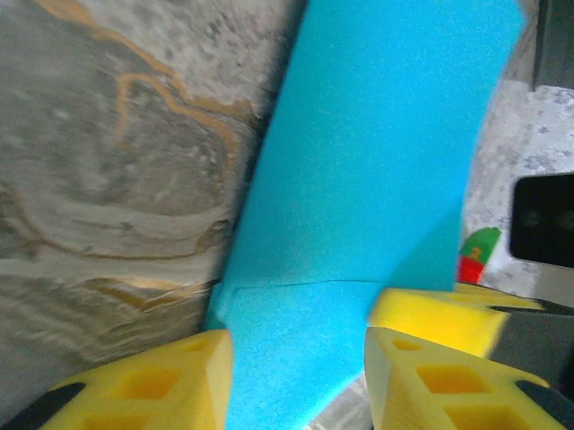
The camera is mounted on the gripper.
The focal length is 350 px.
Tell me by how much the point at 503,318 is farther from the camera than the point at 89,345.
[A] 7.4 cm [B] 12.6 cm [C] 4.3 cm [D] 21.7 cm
[C] 4.3 cm
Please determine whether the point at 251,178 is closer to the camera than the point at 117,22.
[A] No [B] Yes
[A] No
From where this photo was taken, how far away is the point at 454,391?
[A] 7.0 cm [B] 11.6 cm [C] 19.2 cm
[A] 7.0 cm
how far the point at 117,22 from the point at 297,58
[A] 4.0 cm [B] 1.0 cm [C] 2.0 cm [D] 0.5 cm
[A] 4.0 cm
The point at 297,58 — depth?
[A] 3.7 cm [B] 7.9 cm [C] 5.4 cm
[B] 7.9 cm
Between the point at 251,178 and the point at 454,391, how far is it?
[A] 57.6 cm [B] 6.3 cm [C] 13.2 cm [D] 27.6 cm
[B] 6.3 cm
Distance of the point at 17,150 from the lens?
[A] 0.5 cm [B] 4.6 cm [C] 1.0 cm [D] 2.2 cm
[B] 4.6 cm
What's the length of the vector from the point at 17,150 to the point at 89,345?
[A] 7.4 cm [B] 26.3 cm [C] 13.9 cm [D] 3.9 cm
[D] 3.9 cm
